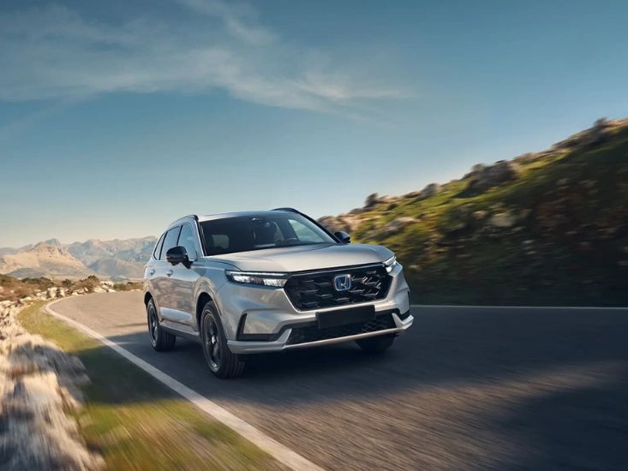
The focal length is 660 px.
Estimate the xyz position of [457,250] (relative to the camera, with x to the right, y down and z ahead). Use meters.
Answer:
(3.86, 0.41, 18.09)

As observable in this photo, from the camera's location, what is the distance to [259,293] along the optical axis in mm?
6572

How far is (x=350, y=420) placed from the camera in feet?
16.6

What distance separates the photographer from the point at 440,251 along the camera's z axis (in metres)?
18.6

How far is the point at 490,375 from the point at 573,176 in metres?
13.3

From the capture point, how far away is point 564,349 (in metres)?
7.02

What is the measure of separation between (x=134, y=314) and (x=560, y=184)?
1187 centimetres

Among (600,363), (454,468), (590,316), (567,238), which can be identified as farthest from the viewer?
(567,238)

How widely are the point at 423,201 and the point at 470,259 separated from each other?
453 inches

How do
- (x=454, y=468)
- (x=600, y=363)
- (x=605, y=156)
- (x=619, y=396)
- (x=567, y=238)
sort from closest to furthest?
(x=454, y=468) < (x=619, y=396) < (x=600, y=363) < (x=567, y=238) < (x=605, y=156)

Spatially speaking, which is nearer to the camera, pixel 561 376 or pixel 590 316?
pixel 561 376

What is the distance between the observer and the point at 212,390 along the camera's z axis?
22.0 ft

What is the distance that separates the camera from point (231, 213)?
8857 millimetres

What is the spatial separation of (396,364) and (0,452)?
4050 mm

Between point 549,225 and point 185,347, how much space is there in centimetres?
966

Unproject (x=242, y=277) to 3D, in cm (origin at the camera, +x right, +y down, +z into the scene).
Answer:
(-73, 44, 676)

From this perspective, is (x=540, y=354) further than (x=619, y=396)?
Yes

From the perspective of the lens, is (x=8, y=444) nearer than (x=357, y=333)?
Yes

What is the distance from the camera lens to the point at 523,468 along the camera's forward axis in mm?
3713

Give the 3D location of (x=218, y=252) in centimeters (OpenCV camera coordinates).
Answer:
(-116, 20, 793)

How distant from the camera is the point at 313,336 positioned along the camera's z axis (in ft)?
21.5

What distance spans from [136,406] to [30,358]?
3.38 meters

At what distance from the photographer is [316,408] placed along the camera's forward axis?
18.1ft
